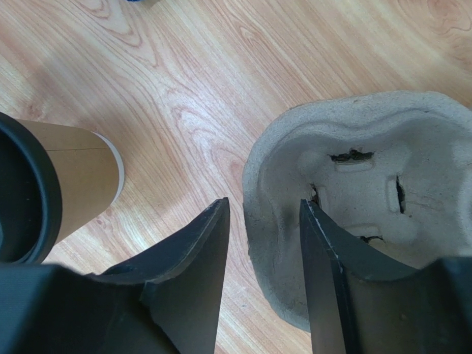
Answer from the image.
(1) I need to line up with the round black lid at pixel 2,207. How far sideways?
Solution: Left: 110 millimeters
